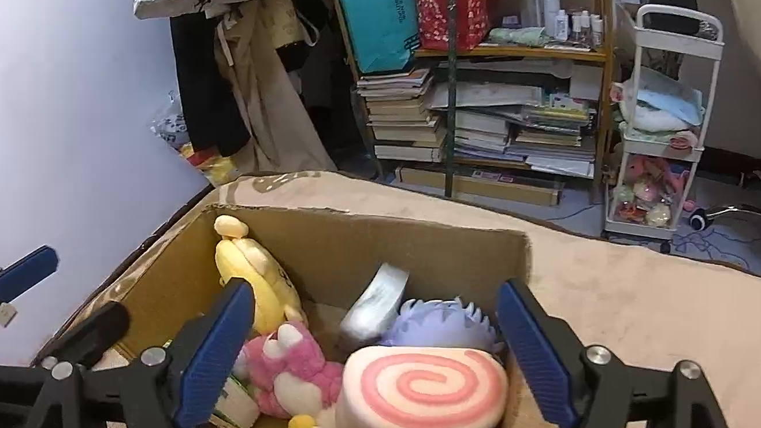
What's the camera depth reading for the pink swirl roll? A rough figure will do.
13 centimetres

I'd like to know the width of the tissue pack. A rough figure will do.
3 centimetres

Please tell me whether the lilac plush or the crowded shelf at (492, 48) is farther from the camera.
The crowded shelf

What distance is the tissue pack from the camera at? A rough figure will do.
22 centimetres

